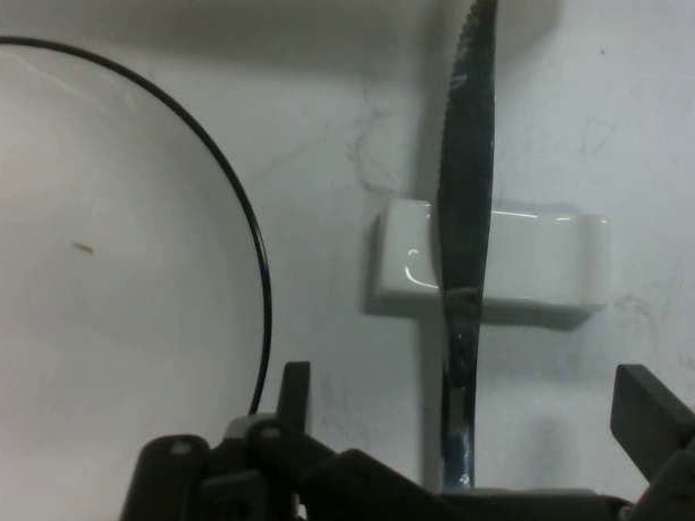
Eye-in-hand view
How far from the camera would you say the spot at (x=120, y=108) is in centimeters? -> roughly 23.0cm
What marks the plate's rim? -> a thin black line
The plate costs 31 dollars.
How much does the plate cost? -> 31 dollars
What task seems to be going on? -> picking up or placing a knife
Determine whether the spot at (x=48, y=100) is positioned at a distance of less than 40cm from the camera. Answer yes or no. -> yes
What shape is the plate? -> round
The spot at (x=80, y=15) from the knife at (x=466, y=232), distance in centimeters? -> roughly 15.6cm
